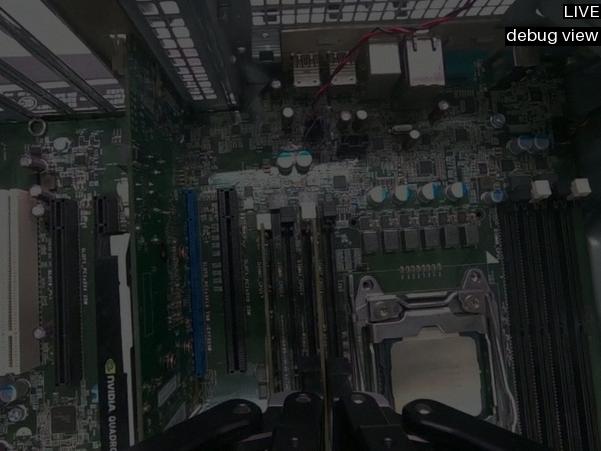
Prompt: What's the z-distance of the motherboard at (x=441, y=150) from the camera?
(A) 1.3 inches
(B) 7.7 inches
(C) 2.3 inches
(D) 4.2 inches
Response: (B)

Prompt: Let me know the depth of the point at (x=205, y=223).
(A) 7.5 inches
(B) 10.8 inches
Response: (A)

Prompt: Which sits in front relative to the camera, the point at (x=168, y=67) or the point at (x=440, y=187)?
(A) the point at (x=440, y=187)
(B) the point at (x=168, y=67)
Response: (B)

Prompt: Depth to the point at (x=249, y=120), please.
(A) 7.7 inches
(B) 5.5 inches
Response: (A)

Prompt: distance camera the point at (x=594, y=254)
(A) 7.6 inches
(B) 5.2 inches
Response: (A)

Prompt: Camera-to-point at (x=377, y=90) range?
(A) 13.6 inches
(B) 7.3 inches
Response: (B)

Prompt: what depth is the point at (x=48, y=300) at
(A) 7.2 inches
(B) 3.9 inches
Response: (A)

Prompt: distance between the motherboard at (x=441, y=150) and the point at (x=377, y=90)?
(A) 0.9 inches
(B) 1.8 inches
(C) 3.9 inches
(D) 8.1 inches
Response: (B)

